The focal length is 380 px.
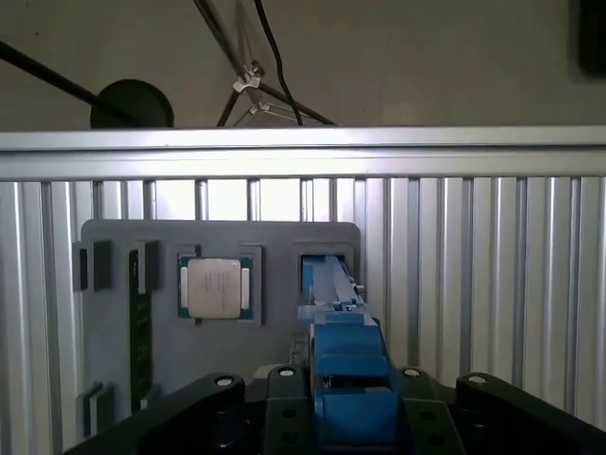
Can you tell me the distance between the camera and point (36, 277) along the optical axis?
28.2 cm

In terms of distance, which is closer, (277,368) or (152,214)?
(277,368)

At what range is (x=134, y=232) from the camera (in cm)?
27.3

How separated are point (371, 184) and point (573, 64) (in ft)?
3.829

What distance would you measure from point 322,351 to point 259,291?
156mm

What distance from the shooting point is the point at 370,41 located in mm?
1079

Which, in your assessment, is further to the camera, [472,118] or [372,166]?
[472,118]

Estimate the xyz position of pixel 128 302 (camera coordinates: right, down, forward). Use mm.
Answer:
(-117, 47, 251)

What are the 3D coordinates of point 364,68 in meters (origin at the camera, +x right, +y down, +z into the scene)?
(0.178, -0.474, 1.079)

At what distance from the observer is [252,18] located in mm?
1076

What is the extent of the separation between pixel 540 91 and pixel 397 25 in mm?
457

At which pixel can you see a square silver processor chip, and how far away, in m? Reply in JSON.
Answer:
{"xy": [212, 286], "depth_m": 0.262}

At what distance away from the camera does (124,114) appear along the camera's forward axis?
1022 millimetres

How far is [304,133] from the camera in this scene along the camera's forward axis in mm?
280

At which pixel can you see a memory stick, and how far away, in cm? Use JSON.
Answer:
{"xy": [139, 332], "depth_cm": 26.4}

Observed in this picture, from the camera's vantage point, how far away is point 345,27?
107.8cm

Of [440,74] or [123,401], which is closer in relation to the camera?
[123,401]

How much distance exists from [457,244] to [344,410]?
0.708 feet

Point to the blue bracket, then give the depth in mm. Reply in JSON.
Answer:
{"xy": [346, 364], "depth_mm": 108}

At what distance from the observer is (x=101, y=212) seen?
11.12 inches
